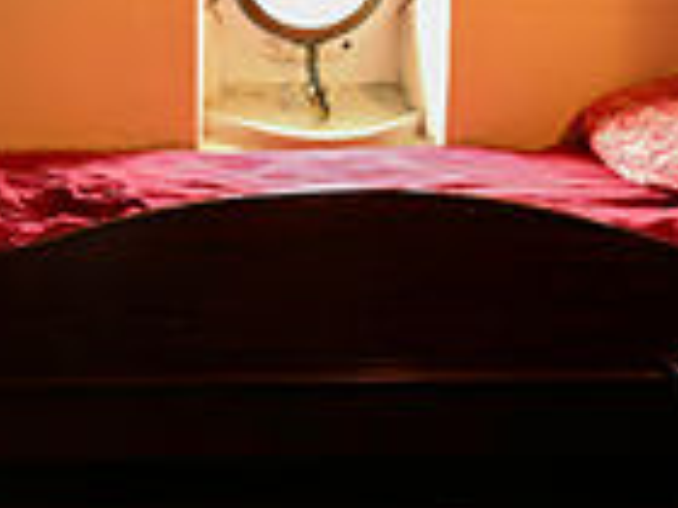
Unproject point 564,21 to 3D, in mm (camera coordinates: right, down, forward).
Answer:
(395, -428, 4148)

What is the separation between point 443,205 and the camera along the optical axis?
283cm

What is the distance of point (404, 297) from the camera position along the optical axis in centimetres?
284

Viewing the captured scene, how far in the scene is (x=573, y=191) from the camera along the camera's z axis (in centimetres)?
334

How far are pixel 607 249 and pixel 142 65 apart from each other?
1315 mm

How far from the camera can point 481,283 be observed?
285 centimetres

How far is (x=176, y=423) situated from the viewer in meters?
2.79

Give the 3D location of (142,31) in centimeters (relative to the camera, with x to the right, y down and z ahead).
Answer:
(-36, -40, 395)

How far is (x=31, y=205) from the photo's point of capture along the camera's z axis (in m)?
3.03

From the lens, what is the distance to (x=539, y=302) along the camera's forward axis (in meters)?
2.87

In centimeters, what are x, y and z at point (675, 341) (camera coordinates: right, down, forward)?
(41, 11, 291)

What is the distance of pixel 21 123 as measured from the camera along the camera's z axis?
155 inches

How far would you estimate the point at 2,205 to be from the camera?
302 cm
